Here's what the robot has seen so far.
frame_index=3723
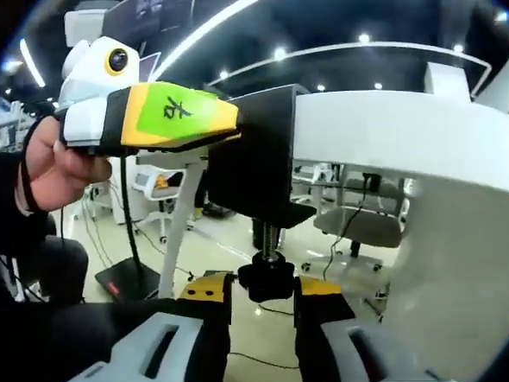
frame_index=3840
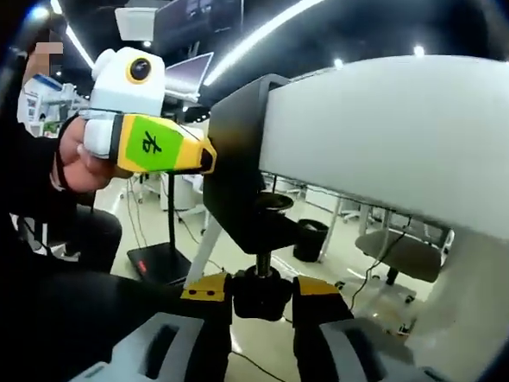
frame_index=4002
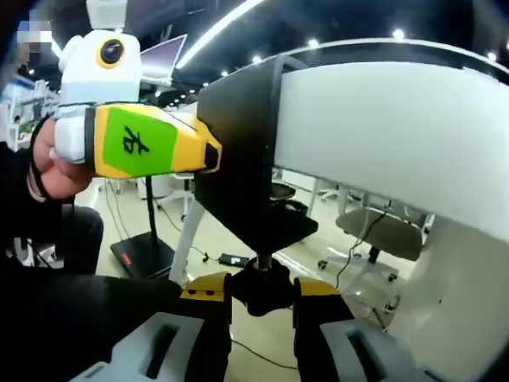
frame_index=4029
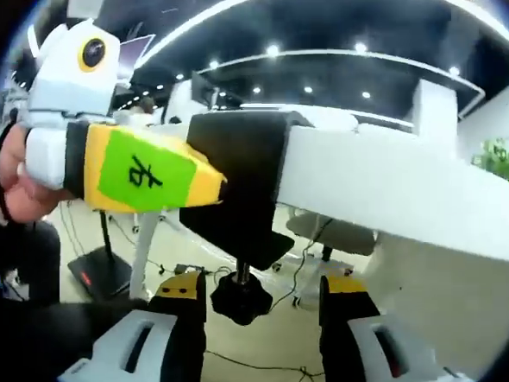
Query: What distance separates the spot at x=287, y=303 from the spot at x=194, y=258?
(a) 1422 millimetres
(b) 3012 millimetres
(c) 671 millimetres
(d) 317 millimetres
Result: (c)
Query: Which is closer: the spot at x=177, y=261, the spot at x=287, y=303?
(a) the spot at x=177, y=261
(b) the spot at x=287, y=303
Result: (b)
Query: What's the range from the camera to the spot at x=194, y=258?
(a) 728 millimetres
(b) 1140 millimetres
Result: (b)
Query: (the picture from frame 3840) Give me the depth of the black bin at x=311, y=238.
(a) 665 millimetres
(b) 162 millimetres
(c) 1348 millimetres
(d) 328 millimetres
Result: (c)
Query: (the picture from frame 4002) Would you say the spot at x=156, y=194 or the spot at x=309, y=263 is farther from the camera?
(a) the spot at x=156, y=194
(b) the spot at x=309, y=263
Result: (a)
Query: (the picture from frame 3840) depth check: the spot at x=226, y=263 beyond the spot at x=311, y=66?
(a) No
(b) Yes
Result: (a)
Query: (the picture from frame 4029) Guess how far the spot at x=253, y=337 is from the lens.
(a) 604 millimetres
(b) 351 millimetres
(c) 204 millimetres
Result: (a)
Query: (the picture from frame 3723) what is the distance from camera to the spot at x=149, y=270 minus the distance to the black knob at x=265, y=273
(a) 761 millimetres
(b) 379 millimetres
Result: (a)
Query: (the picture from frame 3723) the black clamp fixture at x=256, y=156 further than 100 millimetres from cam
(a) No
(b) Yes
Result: (a)
